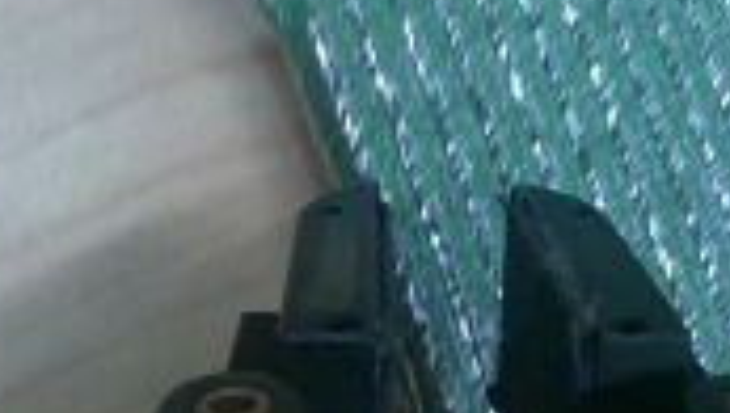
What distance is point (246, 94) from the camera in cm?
14.2

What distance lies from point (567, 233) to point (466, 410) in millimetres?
31

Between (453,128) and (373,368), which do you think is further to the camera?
(453,128)

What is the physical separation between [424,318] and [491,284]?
0.010 m

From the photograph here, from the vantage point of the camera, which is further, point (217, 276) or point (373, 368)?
point (217, 276)

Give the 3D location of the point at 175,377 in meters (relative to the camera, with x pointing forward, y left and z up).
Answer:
(0.132, 0.027, -0.025)

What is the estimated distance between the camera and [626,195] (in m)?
0.129

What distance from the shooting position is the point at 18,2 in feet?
0.460

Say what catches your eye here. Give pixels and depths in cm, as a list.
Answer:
- sponge (706, 238): 12.9 cm

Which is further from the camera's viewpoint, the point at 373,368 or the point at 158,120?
the point at 158,120

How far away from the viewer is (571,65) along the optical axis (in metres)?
0.134

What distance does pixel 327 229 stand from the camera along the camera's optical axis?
0.096 meters

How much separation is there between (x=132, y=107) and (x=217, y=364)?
0.134ft

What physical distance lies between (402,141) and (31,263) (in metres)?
0.057

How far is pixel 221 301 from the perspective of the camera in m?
0.135

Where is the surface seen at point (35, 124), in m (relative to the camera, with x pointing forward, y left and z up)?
(0.137, 0.049, 0.012)

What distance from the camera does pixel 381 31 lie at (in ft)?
0.422

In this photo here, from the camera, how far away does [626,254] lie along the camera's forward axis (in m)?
0.088
